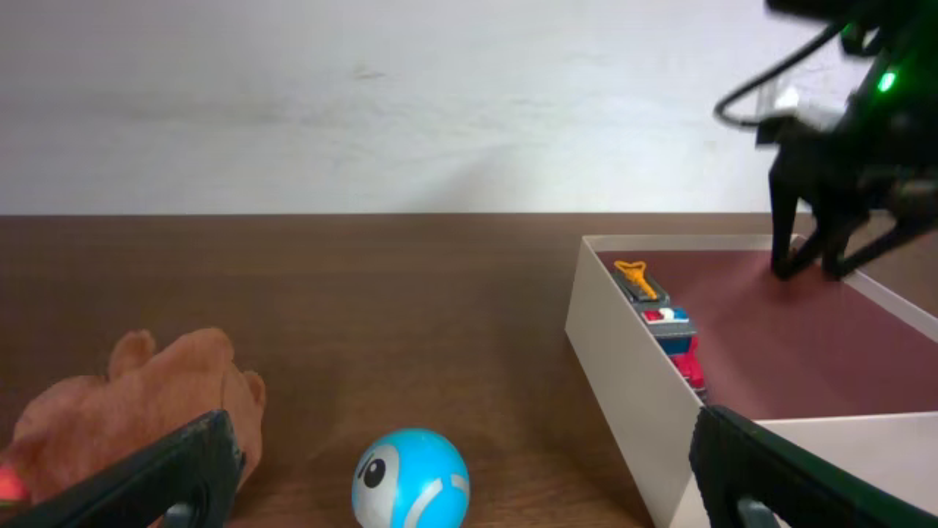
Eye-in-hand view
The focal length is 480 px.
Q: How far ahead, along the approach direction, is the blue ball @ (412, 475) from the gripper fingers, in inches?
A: The along-axis distance from the fingertips to the blue ball @ (412, 475) works out to 3.3in.
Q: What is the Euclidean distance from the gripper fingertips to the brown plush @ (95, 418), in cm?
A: The straight-line distance between the gripper tips and the brown plush @ (95, 418) is 22.0cm.
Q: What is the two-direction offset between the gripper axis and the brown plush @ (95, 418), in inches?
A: The alignment correction needed for the brown plush @ (95, 418) in the gripper frame is 6.9in left and 3.6in down.
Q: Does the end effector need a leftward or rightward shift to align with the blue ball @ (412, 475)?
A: The blue ball @ (412, 475) is positioned to the gripper's left.
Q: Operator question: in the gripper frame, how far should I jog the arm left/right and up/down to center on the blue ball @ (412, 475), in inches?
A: In the end effector's frame, pointing the fingers straight at the blue ball @ (412, 475) calls for a shift of 1.0in left and 4.4in down.
